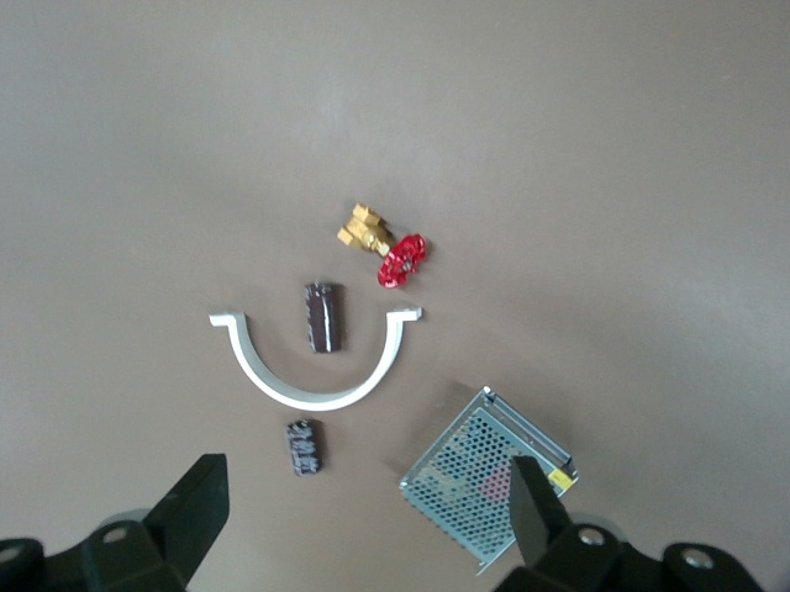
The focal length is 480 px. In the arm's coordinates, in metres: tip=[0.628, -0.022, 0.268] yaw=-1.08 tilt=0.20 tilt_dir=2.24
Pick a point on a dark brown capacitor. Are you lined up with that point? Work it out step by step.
Dark brown capacitor: pixel (319, 295)
Going straight down, the gripper lands at: (447, 333)
Error right in the image ≈ -0.110 m
Error up in the image ≈ 0.037 m
Image right, in the arm's axes = (cos(yaw), sin(yaw)) = (cos(-1.08), sin(-1.08)) = (0.471, -0.882)
Image up, in the arm's axes = (-sin(yaw), cos(yaw)) = (0.882, 0.471)
Move = error right * image right + error up * image up = -0.110 * (0.471, -0.882) + 0.037 * (0.882, 0.471) = (-0.019, 0.114) m
Goal = tip + move = (0.628, -0.022) + (-0.019, 0.114) = (0.609, 0.092) m
Length of the move = sqrt((-0.019)^2 + 0.114^2) = 0.116 m
Lined up (within 0.02 m)? 0.116 >= 0.02, so no
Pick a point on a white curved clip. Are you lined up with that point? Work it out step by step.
White curved clip: pixel (289, 395)
Going straight down, the gripper lands at: (447, 333)
Error right in the image ≈ -0.148 m
Error up in the image ≈ -0.059 m
Image right, in the arm's axes = (cos(yaw), sin(yaw)) = (cos(-1.08), sin(-1.08)) = (0.471, -0.882)
Image up, in the arm's axes = (-sin(yaw), cos(yaw)) = (0.882, 0.471)
Move = error right * image right + error up * image up = -0.148 * (0.471, -0.882) + (-0.059) * (0.882, 0.471) = (-0.122, 0.103) m
Goal = tip + move = (0.628, -0.022) + (-0.122, 0.103) = (0.506, 0.081) m
Length of the move = sqrt((-0.122)^2 + 0.103^2) = 0.160 m
Lined up (within 0.02 m)? 0.160 >= 0.02, so no
